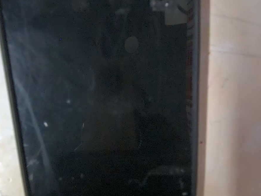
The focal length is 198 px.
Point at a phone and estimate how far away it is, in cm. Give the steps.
Location: (100, 105)
Opposite edges: (15, 128), (197, 128)
Size in pixels = 197 - 15 = 182 px
Physical size ≈ 7.7 cm
Distance from the camera = focal length × physical size / size in pixels = 198 × 7.7 / 182 = 8.4 cm
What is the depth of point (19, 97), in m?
0.079
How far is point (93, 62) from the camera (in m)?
0.078
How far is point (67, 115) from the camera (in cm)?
8.1
